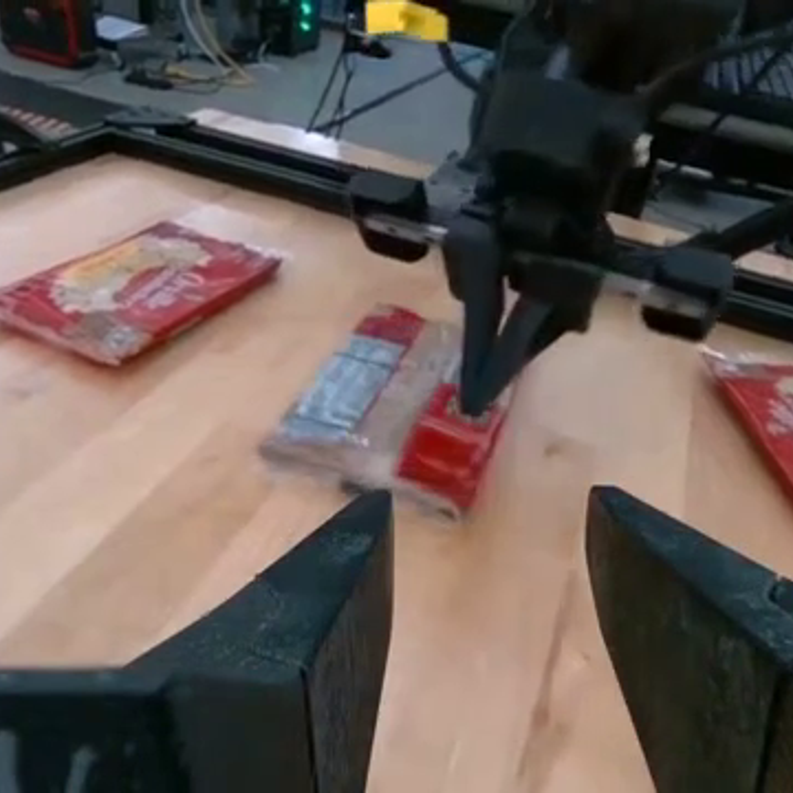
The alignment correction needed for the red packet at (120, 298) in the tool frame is 19.4cm left and 3.0cm down.
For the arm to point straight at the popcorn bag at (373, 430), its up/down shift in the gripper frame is 7.9cm down.
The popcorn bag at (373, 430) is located 25.0cm from the end effector's fingertips.
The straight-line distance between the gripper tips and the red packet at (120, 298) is 37.7cm.
